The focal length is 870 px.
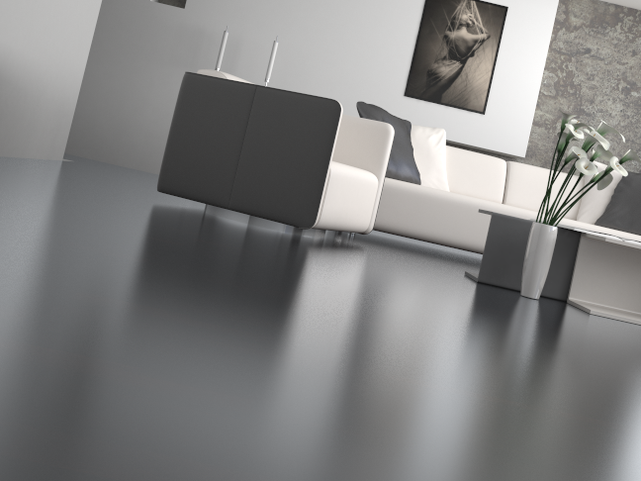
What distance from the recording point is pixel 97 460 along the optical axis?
2.73 ft

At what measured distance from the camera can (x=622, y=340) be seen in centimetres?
280

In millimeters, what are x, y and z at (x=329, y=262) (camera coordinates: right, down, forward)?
(35, 78, 3206)

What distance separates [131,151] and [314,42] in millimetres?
1881

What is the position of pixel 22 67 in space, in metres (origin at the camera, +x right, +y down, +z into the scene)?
(-1.74, -1.01, 5.10)

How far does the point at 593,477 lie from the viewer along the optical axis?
44.8 inches

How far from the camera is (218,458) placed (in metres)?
0.91

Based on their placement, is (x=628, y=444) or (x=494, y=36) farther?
(x=494, y=36)

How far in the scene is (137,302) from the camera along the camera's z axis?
5.36 feet

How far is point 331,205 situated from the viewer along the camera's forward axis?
4.11 meters

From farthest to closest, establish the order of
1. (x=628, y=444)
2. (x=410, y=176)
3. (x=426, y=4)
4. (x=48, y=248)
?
1. (x=426, y=4)
2. (x=410, y=176)
3. (x=48, y=248)
4. (x=628, y=444)

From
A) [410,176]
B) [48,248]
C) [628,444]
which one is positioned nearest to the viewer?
[628,444]

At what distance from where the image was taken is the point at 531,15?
761 cm

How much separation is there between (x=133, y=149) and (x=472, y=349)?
6.20 meters

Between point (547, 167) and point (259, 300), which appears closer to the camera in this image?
point (259, 300)

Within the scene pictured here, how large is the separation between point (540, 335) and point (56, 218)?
1466mm

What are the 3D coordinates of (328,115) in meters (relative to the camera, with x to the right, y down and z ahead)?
(0.04, -0.58, 3.98)

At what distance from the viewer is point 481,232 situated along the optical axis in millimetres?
5312

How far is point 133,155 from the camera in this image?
7.73m

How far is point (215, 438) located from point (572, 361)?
1.34m

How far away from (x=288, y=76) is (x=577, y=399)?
6323 mm

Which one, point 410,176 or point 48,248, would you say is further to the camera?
point 410,176

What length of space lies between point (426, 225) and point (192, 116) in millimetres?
1714
